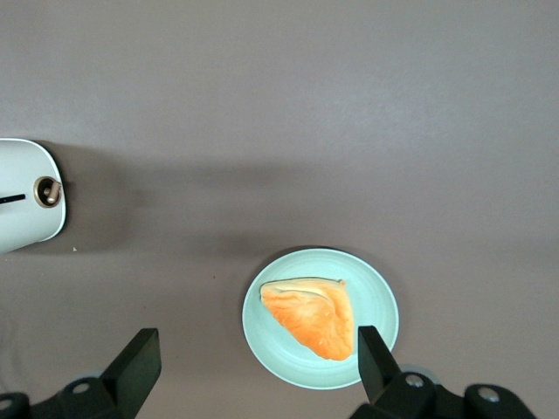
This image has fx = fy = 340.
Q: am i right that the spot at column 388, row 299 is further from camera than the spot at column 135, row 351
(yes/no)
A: Yes.
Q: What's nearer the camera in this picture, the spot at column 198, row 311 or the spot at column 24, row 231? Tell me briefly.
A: The spot at column 24, row 231.
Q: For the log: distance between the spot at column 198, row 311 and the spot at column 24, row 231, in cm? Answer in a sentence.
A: It's about 23 centimeters.
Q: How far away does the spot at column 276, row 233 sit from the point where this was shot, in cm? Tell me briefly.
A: Roughly 44 centimeters from the viewpoint.
